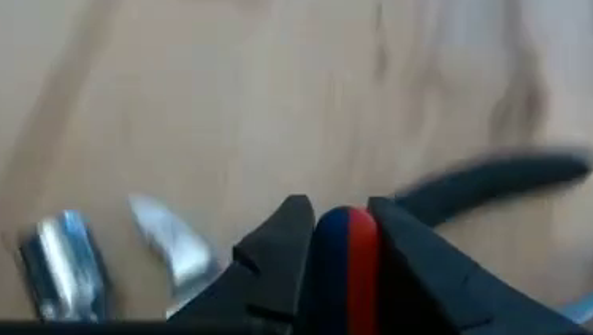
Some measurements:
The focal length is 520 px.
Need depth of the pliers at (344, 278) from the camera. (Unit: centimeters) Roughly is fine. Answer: About 9 cm.
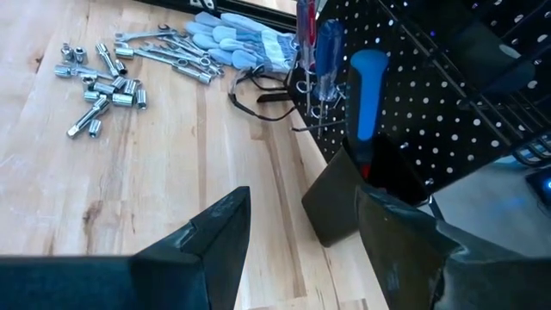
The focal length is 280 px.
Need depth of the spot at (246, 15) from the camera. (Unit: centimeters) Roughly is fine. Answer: About 64 cm.
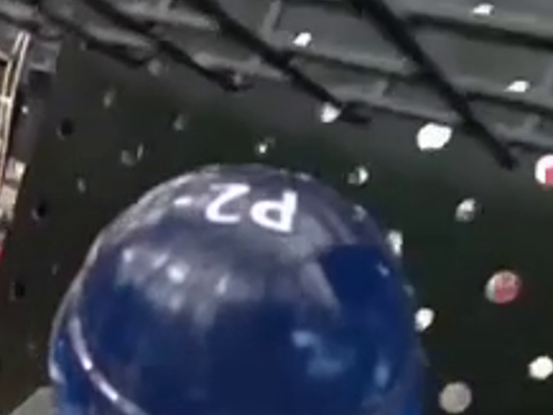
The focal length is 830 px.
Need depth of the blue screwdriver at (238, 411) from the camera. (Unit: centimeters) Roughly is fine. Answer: About 6 cm.
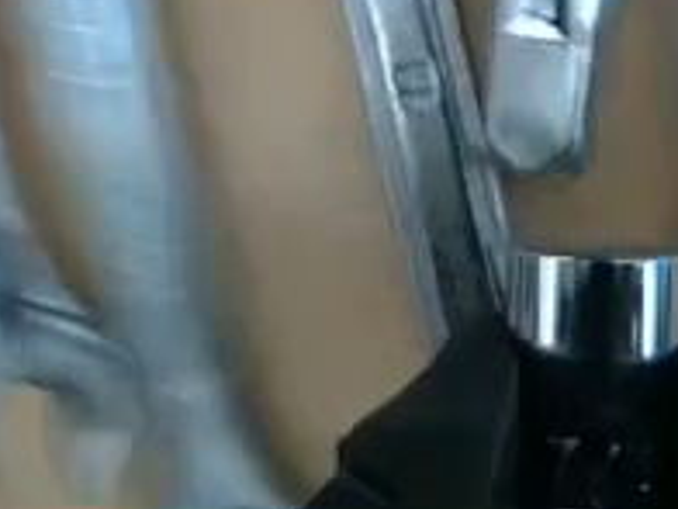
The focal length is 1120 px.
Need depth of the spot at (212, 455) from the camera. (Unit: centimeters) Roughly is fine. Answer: About 12 cm.
